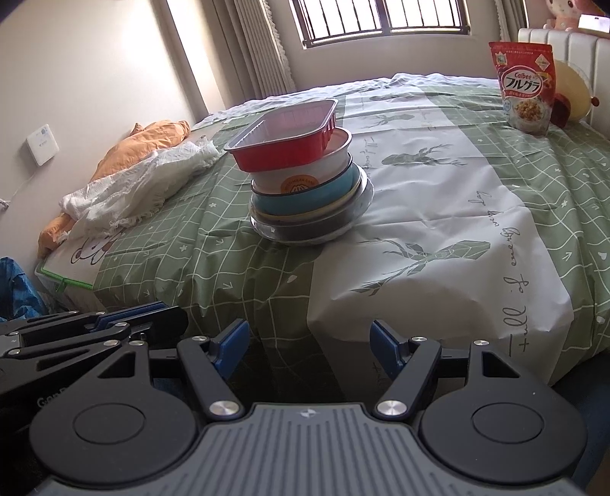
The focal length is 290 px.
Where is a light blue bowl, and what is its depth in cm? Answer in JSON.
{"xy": [291, 203], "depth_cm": 33.3}
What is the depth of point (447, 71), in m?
1.691
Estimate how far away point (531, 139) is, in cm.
46.5
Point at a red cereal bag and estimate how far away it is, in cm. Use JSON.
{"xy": [513, 59], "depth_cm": 45.7}
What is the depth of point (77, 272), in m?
0.539
